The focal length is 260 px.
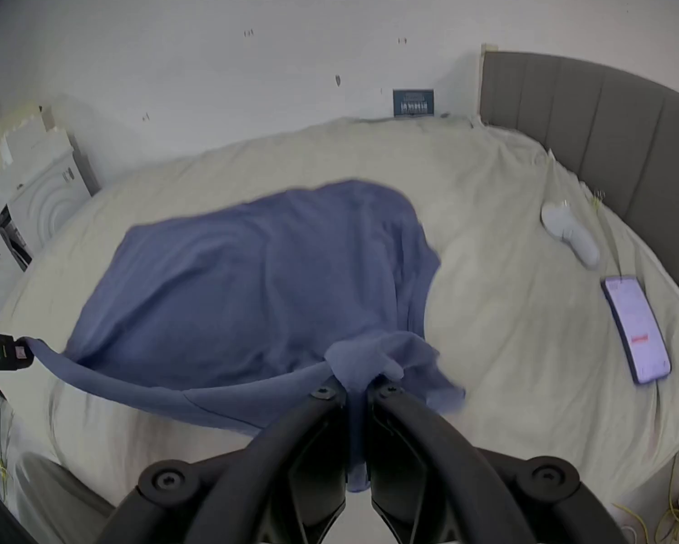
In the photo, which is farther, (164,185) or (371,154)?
(164,185)

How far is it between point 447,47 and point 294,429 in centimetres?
122.4

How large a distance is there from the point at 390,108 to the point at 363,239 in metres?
0.886

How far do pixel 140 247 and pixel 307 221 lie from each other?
39.3 centimetres

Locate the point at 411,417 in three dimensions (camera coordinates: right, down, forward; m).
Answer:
(0.021, 0.045, 0.069)

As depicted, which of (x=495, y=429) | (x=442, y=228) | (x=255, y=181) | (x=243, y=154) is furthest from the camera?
(x=243, y=154)

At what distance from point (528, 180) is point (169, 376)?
2.232ft

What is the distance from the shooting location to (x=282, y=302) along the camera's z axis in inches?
12.17

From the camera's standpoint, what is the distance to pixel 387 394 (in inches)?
3.26

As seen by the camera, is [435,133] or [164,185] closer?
[435,133]

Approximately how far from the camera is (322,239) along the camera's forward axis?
362mm

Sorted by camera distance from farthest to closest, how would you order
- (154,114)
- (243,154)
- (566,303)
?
(154,114), (243,154), (566,303)

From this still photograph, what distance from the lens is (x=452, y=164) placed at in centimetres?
48.7

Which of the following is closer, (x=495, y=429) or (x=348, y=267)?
(x=495, y=429)

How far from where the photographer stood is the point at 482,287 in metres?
0.279

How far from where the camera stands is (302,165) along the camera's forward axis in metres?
0.593

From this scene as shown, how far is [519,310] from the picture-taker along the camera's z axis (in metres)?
0.248

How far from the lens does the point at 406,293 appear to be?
0.289m

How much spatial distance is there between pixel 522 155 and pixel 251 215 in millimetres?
624

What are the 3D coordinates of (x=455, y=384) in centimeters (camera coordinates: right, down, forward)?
(10.6, 10.7, 21.2)

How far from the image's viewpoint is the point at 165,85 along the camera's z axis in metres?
0.812

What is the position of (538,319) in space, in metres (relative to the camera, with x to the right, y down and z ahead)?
(0.227, 0.057, 0.233)

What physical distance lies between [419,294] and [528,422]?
0.603 feet
